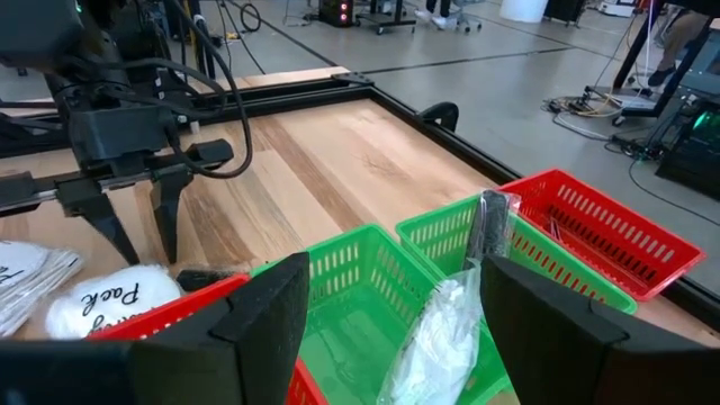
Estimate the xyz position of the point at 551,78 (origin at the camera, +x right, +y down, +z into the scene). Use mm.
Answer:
(1993, -1317, 3785)

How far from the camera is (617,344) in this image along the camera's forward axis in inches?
2.25

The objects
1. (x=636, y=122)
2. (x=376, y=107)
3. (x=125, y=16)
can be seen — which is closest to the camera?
(x=125, y=16)

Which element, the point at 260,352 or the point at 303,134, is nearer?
the point at 260,352

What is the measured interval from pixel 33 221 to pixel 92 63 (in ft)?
0.639

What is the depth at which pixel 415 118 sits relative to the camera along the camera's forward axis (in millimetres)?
586

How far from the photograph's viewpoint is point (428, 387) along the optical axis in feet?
0.592

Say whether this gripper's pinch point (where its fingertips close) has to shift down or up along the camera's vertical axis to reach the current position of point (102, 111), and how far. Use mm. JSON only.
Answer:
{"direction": "up", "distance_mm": 81}

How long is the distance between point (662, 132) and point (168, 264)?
3422 millimetres

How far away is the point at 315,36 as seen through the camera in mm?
4367

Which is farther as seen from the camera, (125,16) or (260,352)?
(125,16)

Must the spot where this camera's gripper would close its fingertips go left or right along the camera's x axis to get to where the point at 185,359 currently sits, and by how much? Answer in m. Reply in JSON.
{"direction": "left", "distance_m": 0.032}

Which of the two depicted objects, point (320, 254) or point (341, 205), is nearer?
point (320, 254)

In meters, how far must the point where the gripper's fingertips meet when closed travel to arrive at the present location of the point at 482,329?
0.152

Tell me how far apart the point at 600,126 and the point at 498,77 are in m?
1.133

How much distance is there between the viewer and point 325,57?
12.026ft

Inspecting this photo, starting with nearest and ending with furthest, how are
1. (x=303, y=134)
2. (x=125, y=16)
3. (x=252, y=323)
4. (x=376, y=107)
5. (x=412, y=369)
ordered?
(x=252, y=323) < (x=412, y=369) < (x=125, y=16) < (x=303, y=134) < (x=376, y=107)

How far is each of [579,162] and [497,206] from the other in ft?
8.276

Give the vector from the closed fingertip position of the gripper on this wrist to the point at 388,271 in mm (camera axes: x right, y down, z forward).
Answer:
(12, 37, 189)

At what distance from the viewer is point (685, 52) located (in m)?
2.785

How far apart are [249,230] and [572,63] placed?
16.176ft

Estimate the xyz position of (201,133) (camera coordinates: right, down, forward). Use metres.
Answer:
(-0.227, -0.101, 0.519)

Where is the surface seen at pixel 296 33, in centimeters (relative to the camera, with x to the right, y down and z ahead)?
(-78.8, -208.3, 442.2)

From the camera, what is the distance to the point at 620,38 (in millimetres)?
5007

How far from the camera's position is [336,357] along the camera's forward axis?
270mm

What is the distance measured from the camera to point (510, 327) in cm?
8.7

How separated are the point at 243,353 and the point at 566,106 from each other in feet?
12.153
